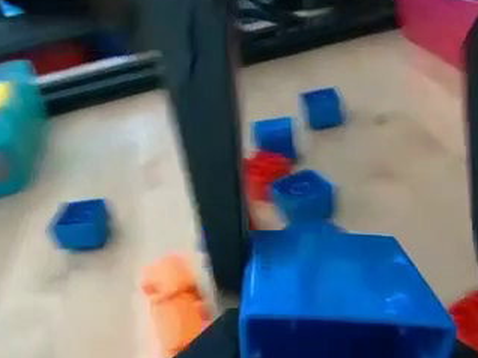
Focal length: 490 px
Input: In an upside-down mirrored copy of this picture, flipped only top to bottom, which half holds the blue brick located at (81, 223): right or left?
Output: Left
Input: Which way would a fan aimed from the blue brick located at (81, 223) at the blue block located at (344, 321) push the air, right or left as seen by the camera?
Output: Right
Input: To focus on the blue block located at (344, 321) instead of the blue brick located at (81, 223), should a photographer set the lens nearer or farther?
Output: Nearer
